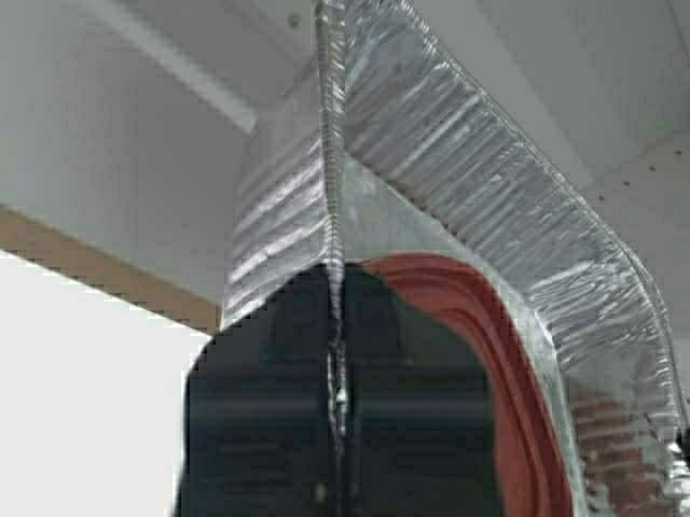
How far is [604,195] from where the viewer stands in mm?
884
